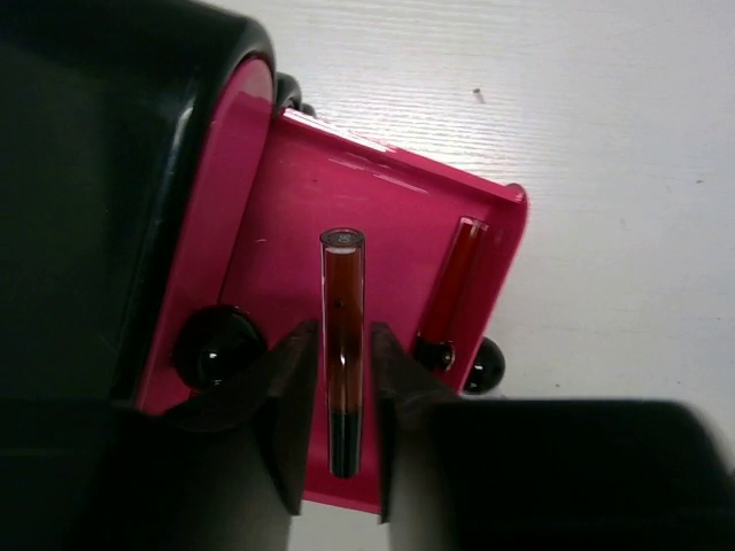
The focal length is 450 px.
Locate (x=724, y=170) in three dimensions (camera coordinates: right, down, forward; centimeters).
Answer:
(23.0, -6.9, 28.1)

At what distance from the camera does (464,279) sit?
221 mm

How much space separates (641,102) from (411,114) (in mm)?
142

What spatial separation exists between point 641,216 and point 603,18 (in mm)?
122

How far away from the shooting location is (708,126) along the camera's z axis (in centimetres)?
27.6

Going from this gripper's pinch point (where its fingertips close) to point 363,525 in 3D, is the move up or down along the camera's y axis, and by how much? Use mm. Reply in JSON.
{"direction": "down", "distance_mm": 163}

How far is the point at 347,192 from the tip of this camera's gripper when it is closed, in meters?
0.090

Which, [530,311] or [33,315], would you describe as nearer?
[33,315]

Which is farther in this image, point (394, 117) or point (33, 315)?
point (394, 117)

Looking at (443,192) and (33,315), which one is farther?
(443,192)

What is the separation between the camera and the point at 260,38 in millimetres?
128

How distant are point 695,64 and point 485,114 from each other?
0.423ft

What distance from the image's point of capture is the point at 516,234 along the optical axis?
0.198 m

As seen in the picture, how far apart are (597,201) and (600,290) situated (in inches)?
2.30

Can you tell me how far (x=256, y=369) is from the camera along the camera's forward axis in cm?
10.0

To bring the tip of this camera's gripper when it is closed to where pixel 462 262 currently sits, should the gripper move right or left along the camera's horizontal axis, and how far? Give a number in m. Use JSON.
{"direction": "right", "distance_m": 0.056}

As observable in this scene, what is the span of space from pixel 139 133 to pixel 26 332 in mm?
60

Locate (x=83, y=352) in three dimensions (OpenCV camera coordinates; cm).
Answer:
(-7.3, 1.9, 11.8)

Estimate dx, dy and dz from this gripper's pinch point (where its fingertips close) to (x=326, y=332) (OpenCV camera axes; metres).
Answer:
(-0.005, -0.001, -0.010)

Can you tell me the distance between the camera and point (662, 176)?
282 millimetres

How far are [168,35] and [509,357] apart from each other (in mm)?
269

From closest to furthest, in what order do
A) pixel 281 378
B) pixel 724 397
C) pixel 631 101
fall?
pixel 281 378, pixel 631 101, pixel 724 397

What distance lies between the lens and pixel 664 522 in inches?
1.13

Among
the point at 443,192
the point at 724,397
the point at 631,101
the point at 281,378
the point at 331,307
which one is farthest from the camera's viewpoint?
the point at 724,397

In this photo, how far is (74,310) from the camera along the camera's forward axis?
11.5 centimetres

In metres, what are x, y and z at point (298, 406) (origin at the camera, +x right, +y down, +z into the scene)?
(-0.016, 0.032, 0.115)

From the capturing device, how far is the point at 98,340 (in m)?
0.117
